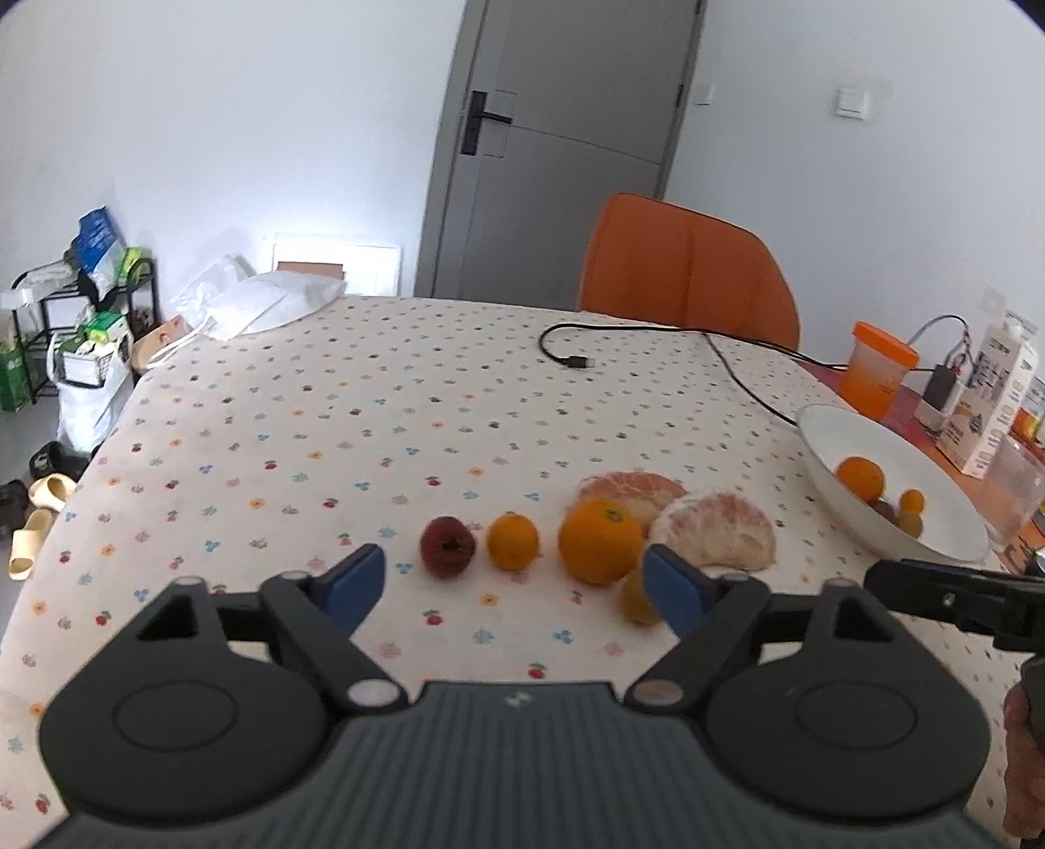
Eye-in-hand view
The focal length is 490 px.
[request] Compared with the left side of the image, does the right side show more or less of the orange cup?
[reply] more
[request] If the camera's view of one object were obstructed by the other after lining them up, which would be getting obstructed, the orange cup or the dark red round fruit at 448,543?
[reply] the orange cup
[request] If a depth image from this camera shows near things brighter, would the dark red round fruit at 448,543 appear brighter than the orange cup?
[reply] yes
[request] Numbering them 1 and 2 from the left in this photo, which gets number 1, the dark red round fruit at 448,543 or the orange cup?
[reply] the dark red round fruit
